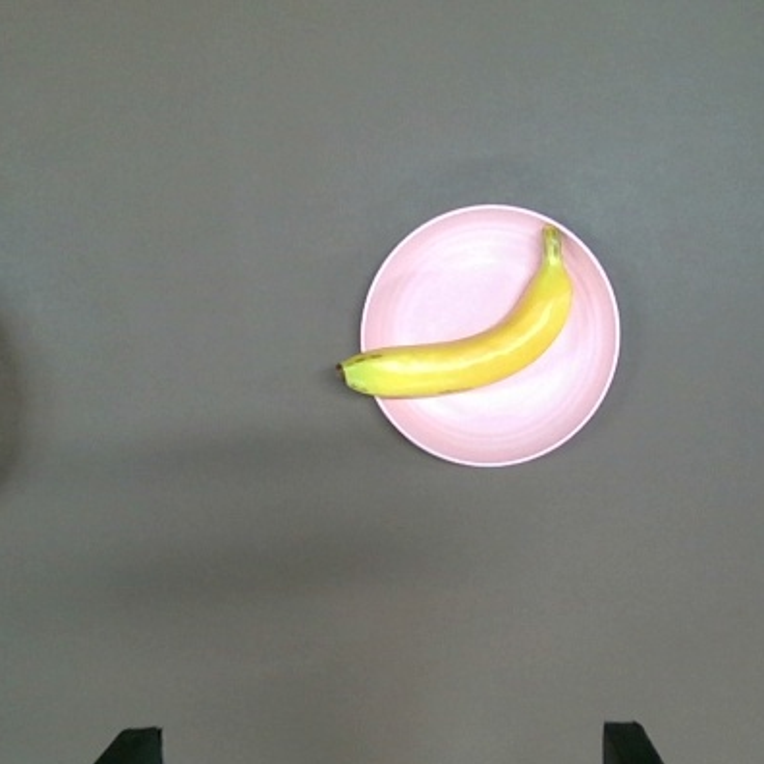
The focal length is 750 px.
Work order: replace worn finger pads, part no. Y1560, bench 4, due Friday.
<question>you're the gripper. is the banana near (467,352) less than 1000mm from your fingertips? Answer in JSON.</question>
<answer>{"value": true}</answer>
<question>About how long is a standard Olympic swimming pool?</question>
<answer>A standard Olympic swimming pool is 50 metres long.</answer>
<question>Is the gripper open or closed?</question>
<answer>It is open.</answer>
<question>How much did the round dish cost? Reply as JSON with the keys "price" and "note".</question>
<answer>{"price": null, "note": "The price can't be told from the photo."}</answer>
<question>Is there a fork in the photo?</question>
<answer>No, there is no fork in view.</answer>
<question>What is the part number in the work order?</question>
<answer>Y1560</answer>
